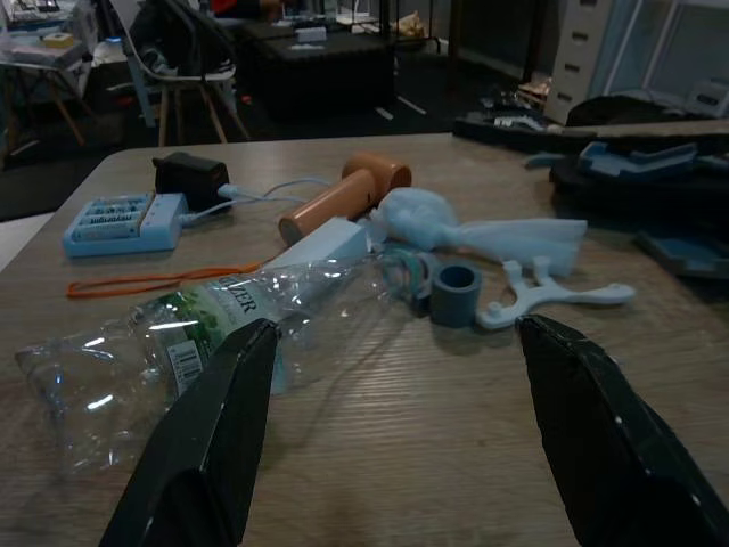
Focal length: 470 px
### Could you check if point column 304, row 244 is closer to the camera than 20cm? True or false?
False

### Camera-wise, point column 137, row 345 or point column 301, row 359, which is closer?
Point column 137, row 345

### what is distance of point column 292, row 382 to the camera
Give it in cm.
25.3cm

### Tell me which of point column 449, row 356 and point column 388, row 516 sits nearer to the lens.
Point column 388, row 516

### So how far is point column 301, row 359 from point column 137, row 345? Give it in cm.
9.3cm

